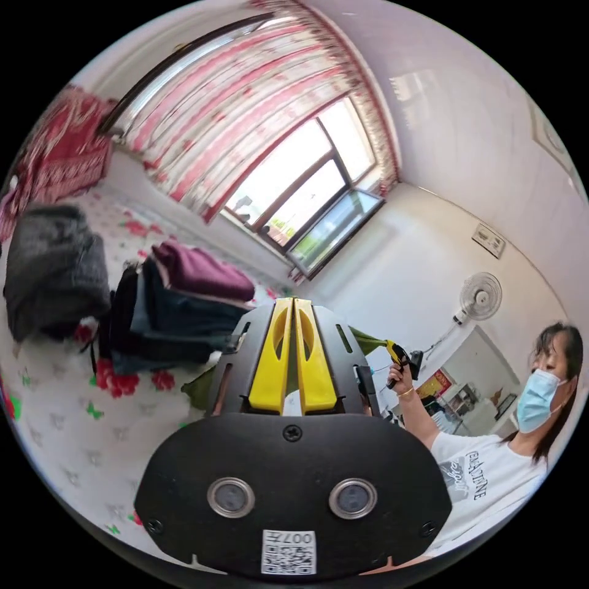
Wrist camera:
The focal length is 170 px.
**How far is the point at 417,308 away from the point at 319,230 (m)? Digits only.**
1.88

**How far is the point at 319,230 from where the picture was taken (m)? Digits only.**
2.68

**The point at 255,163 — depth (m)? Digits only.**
1.61

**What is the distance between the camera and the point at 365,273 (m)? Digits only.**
2.42

